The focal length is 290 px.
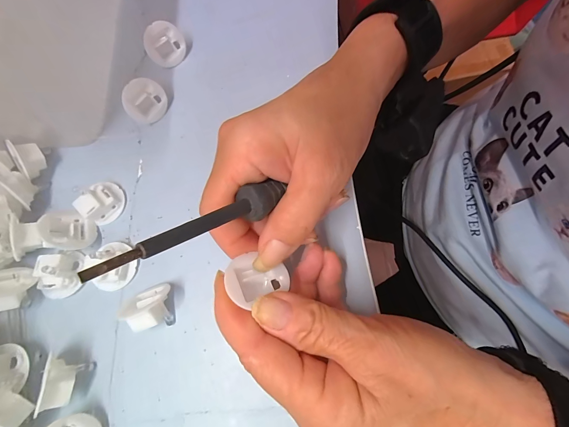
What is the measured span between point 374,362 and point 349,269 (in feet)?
0.282

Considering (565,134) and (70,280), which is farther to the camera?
(70,280)

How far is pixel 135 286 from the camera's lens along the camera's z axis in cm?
20.4

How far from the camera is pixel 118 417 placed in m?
0.182

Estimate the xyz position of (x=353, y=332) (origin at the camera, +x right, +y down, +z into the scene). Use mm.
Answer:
(30, 51, 122)

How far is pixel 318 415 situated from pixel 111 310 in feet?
0.518

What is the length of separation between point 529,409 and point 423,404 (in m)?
0.045

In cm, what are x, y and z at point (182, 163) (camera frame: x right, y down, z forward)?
(-8.0, -4.1, 23.3)

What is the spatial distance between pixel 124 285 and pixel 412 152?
218 mm

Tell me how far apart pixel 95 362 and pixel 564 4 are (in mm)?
349

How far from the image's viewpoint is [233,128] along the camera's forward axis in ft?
0.431

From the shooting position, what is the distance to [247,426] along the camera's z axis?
176mm

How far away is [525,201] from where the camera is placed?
19.8 cm

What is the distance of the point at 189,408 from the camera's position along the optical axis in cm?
18.0

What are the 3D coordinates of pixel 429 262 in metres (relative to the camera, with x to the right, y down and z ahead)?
(0.152, 0.051, 0.291)

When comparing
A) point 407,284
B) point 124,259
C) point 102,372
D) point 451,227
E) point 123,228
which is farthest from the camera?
point 407,284

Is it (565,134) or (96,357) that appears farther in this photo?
(96,357)

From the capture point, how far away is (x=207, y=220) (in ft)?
0.389

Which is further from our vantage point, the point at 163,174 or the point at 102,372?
the point at 163,174

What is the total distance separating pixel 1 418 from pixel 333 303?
0.189 meters

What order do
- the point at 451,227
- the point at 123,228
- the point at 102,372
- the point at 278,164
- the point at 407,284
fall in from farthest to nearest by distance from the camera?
1. the point at 407,284
2. the point at 451,227
3. the point at 123,228
4. the point at 102,372
5. the point at 278,164

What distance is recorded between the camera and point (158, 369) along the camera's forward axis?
0.618 ft

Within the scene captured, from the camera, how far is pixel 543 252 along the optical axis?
0.186 meters
